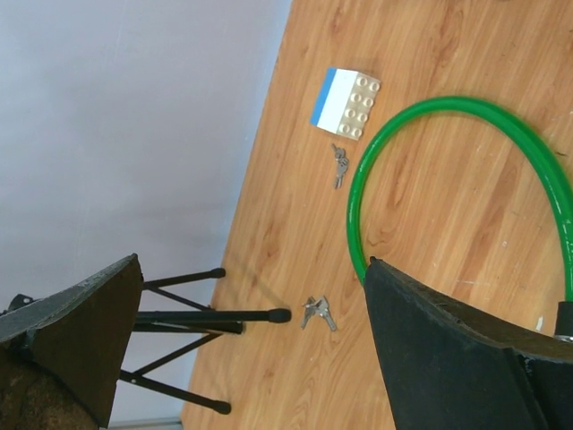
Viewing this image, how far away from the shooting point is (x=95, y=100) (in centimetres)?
54.8

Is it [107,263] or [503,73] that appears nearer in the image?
[503,73]

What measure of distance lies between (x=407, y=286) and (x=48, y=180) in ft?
1.959

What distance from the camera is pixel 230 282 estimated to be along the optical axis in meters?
0.648

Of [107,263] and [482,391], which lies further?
[107,263]

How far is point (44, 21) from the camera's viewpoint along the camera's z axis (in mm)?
490

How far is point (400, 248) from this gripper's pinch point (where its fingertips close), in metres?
0.230

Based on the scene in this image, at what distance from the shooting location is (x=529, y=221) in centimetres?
26.2

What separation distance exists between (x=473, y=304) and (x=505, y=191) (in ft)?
0.270

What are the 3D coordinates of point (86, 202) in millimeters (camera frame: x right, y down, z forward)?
(-318, -19, 590)

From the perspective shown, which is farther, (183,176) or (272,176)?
(183,176)

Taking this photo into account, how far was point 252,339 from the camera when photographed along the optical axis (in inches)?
21.87

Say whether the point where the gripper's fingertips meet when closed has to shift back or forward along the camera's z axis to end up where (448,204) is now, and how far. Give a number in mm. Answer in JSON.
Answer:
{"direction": "forward", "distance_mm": 166}

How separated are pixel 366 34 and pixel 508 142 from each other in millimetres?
225

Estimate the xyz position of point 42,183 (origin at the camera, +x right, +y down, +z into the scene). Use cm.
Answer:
(-36.8, -4.8, 55.4)

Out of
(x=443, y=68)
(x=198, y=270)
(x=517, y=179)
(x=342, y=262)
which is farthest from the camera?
(x=198, y=270)

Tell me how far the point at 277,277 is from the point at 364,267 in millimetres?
173

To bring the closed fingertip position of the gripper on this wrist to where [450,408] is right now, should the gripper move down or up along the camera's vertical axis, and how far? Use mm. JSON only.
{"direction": "down", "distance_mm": 24}

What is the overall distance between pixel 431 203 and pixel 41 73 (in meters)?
0.526

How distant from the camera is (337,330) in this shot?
0.404 meters

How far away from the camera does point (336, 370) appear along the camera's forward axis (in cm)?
39.5

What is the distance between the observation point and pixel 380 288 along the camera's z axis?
0.132m

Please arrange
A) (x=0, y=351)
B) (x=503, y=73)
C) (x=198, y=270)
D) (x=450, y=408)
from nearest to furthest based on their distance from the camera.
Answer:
(x=0, y=351) < (x=450, y=408) < (x=503, y=73) < (x=198, y=270)

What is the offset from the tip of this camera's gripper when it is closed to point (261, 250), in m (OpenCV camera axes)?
(-0.024, 0.033, 0.423)

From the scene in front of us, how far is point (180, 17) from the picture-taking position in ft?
1.846

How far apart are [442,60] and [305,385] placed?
13.93 inches

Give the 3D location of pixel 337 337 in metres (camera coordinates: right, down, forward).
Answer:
(0.051, 0.126, 0.402)
